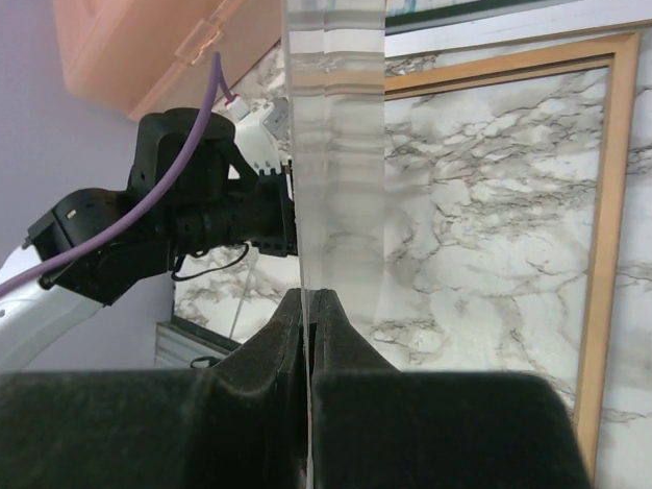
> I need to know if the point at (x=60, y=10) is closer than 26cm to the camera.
no
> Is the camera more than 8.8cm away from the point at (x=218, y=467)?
no
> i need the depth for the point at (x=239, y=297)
67.4cm
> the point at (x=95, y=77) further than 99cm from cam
no
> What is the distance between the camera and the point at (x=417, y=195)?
46.7cm
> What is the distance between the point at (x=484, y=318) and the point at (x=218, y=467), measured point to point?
42.0cm
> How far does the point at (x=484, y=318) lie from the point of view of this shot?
41.9cm
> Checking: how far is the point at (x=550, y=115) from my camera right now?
37.8cm
